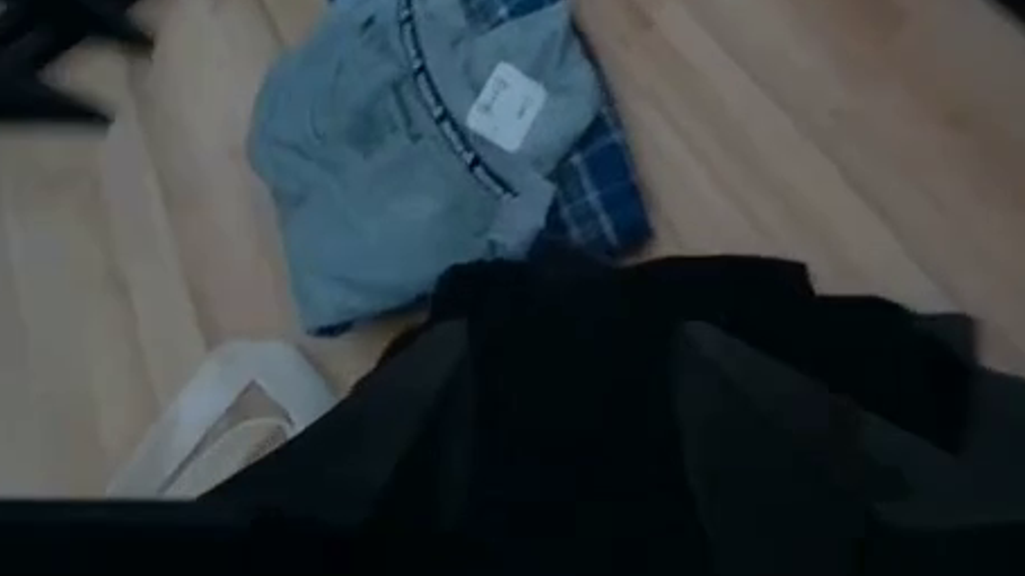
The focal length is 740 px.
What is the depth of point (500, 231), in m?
0.416
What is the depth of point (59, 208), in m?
0.589
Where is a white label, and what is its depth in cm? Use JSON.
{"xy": [511, 100], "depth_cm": 43.4}
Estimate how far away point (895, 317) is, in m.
0.340
